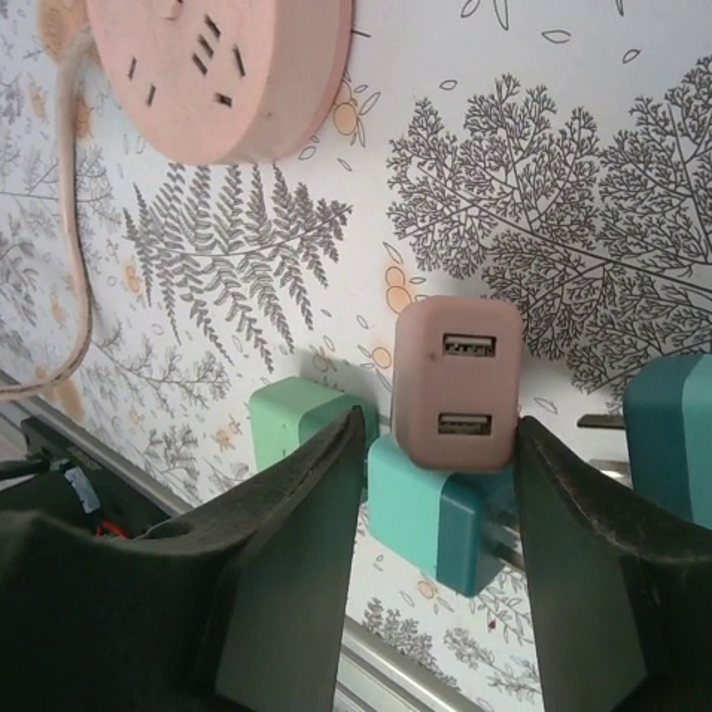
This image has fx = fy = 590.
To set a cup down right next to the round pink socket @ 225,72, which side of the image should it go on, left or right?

Left

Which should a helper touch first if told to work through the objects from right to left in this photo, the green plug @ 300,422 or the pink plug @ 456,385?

The pink plug

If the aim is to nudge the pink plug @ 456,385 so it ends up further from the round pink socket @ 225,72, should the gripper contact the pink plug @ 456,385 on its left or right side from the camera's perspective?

Left

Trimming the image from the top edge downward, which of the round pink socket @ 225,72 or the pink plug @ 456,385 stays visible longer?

The pink plug

